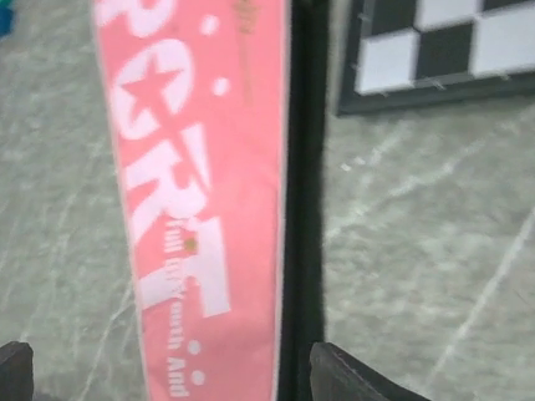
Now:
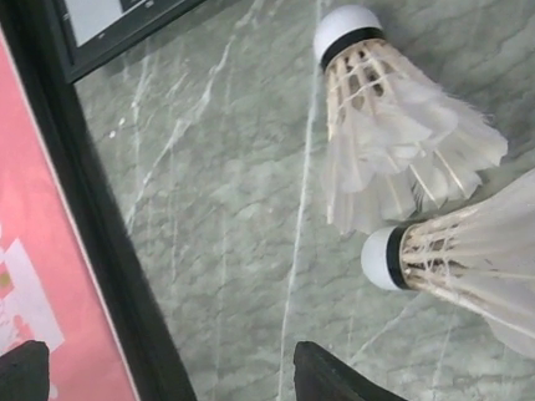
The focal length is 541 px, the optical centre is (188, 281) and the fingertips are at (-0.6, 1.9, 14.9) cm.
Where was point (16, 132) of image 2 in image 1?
[261, 135]
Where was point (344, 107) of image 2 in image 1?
out of view
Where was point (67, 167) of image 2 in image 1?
[294, 178]
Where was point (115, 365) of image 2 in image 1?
[265, 346]
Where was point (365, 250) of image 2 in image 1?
out of view
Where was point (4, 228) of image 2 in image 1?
[209, 204]
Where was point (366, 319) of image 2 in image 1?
[519, 382]
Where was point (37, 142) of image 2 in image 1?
[277, 150]
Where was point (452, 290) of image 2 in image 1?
out of view
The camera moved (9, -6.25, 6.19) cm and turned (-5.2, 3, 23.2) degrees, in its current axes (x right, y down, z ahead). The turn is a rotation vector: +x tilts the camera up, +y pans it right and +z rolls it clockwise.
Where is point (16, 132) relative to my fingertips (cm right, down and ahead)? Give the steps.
In image 1: (261, 135)
Lens distortion: small
With the camera's turn undone = (261, 135) rotated by (5.2, -3, -23.2) degrees = (160, 71)
Disparity in x = 160 - 16 = 144 px
Pixels from centre = 160 - 188 = -28 px
Depth = (focal length * move right - pixels from centre * move ahead) / disparity = (541 * 9 - (-28) * 6.19) / 144 = (4869 - (-173.32)) / 144 = 5042.32 / 144 = 35.0 cm
Right of the camera = (x - centre x) * depth / focal length = (16 - 188) * 35.0 / 541 = -11.1 cm
Down from the camera = (y - centre y) * depth / focal length = (132 - 281) * 35.0 / 541 = -9.6 cm
From the fingertips = (right, down, depth) - fingertips = (-11.1, -9.6, 35.0) - (-0.6, 1.9, 14.9) = (-10.5, -11.5, 20.1) cm
Between the fingers? no
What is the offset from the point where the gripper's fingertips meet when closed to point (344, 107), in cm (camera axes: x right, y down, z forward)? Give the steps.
In image 1: out of view, so can't triangulate
Depth by eye ≈ 19.6 cm
Right of the camera = (x - centre x) * depth / focal length = (344 - 188) * 19.6 / 541 = 5.7 cm
Down from the camera = (y - centre y) * depth / focal length = (107 - 281) * 19.6 / 541 = -6.3 cm
From the fingertips = (right, down, depth) - fingertips = (5.7, -6.3, 19.6) - (-0.6, 1.9, 14.9) = (6.3, -8.2, 4.7) cm
Between the fingers? no
